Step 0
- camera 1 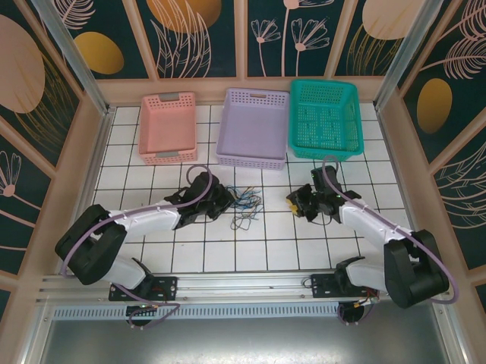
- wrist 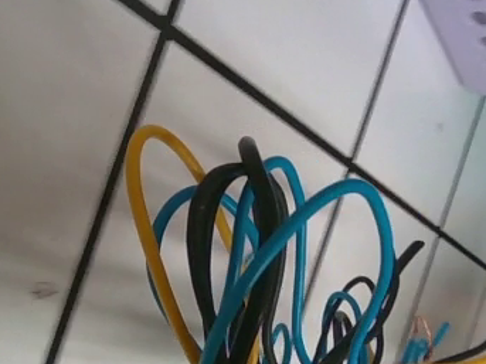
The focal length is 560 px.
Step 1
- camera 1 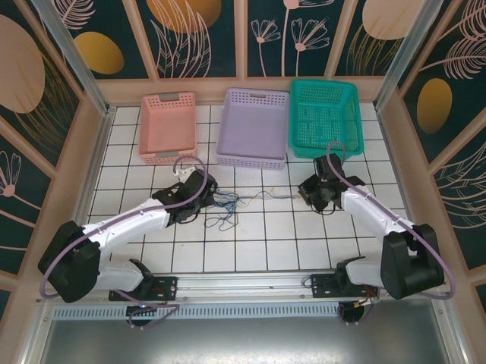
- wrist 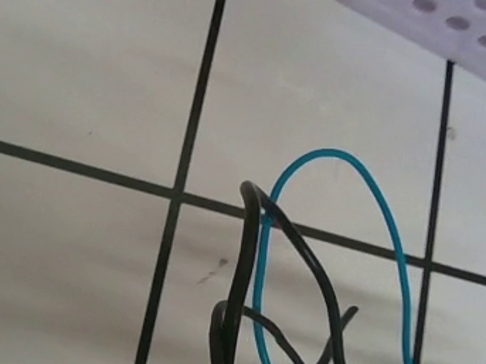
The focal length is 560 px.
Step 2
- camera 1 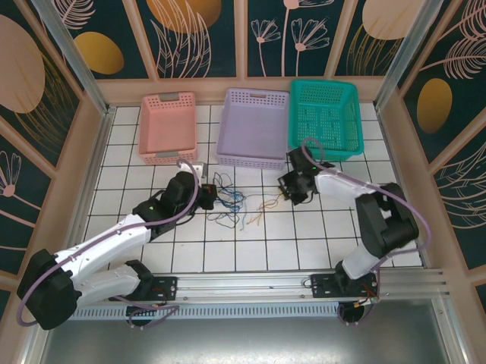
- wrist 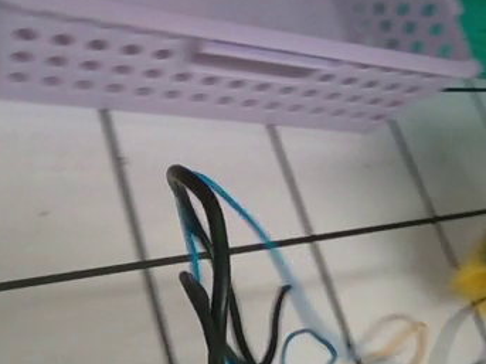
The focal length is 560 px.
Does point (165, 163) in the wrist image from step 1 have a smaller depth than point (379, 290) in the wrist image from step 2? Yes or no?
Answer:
yes
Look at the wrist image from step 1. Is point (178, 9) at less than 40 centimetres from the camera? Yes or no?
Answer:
yes
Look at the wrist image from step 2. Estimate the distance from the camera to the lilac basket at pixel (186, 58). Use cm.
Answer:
26.0
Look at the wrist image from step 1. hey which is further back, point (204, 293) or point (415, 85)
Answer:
point (415, 85)
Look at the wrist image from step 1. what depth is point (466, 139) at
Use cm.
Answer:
23.6
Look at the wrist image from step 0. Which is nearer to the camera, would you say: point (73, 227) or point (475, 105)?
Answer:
point (73, 227)
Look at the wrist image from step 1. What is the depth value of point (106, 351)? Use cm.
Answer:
16.8
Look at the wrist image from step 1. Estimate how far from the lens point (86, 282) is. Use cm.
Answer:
17.1
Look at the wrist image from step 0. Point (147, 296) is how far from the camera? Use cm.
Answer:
15.0
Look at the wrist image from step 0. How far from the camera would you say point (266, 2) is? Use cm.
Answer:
16.8
